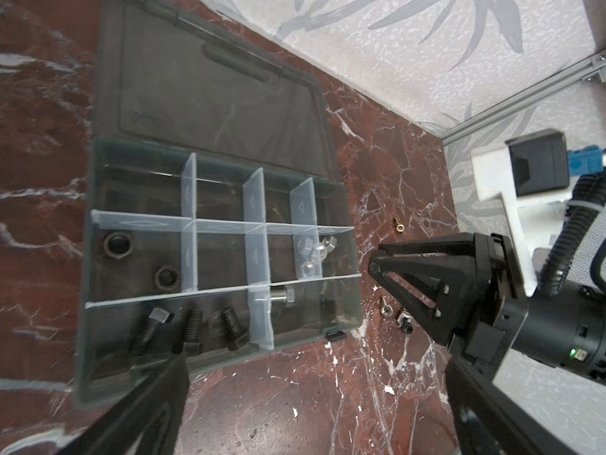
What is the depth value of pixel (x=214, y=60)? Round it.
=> The estimated depth of pixel (x=214, y=60) from the camera is 0.36 m.
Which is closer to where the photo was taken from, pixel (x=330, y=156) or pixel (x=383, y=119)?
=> Of pixel (x=330, y=156) and pixel (x=383, y=119), nearest the camera position is pixel (x=330, y=156).
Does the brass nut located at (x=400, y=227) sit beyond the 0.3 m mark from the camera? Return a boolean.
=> true
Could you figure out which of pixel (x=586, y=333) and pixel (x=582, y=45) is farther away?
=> Checking pixel (x=586, y=333) against pixel (x=582, y=45), the farther from the camera turns out to be pixel (x=582, y=45).
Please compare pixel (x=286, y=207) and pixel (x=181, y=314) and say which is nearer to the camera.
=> Of the two, pixel (x=286, y=207) and pixel (x=181, y=314), the one nearest the camera is pixel (x=181, y=314).
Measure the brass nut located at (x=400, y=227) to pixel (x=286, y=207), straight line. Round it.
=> A straight line from the brass nut located at (x=400, y=227) to pixel (x=286, y=207) would be 0.28 m long.
